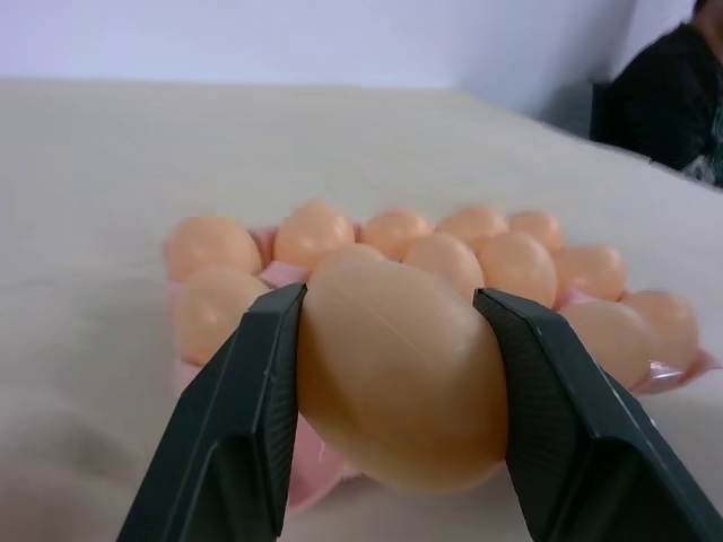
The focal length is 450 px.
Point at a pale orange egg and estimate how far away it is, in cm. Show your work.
Pixel: (517, 265)
Edge pixels: (481, 251), (556, 277)
Size in the image = √((556 − 481)² + (277 − 251)²) = 79 px
Physical size ≈ 3.6 cm
Depth = focal length × physical size ÷ size in the image = 450 × 3.6 ÷ 79 = 20.5 cm
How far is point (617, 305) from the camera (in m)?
0.189
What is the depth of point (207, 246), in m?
0.188
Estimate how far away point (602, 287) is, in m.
0.199
